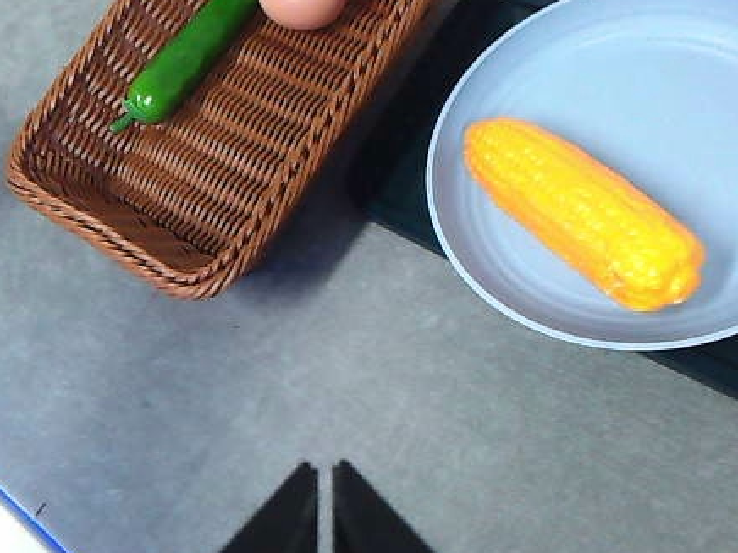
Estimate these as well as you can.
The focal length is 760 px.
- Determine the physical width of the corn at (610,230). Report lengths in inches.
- 1.7 in
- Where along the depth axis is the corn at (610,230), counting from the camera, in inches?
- 13.0 in
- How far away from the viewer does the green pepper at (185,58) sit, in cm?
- 48.2 cm
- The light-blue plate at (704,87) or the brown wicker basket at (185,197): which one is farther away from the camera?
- The brown wicker basket
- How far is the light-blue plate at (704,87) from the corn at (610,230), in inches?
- 4.5 in
